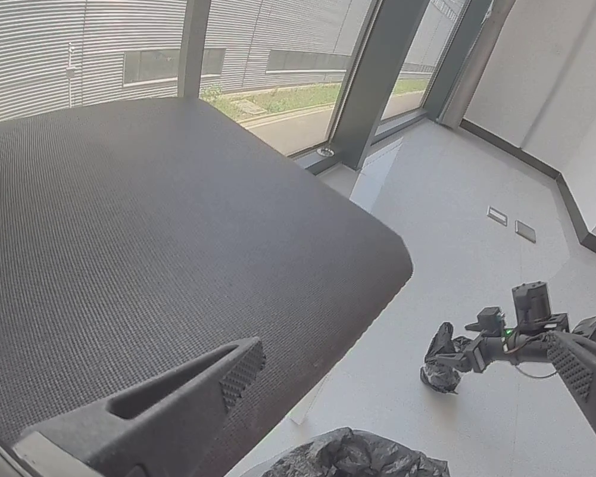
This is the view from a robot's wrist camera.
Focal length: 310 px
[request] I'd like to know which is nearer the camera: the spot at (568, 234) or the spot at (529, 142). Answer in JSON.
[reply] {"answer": "spot at (568, 234)"}
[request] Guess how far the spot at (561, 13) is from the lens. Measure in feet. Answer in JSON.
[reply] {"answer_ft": 4.6}
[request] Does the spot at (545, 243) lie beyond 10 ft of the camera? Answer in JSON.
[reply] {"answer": false}
